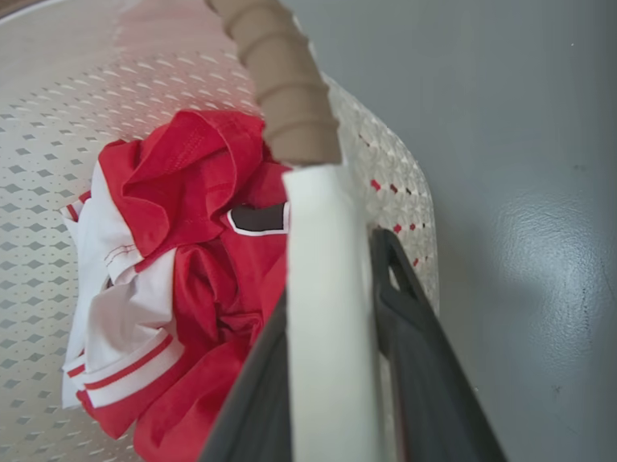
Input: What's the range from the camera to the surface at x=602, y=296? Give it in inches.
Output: 8 in
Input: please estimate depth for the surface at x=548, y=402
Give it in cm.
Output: 22 cm
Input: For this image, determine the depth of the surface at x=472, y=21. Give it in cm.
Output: 25 cm
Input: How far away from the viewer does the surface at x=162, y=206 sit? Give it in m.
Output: 0.21 m
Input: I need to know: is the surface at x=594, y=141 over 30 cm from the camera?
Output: no
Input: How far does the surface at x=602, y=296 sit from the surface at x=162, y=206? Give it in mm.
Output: 246 mm
